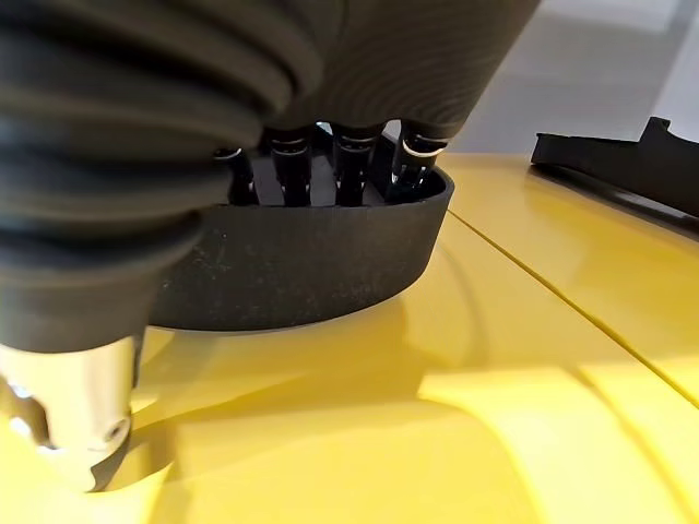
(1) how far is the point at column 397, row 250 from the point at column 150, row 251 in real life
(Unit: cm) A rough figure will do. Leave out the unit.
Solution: 9
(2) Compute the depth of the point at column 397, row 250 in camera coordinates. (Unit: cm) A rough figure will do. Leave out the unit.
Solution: 13
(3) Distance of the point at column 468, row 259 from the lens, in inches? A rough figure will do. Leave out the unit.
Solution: 8
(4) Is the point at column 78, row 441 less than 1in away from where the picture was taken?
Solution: no
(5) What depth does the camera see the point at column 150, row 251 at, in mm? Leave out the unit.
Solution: 60
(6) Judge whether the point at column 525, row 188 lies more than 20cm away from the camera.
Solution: yes
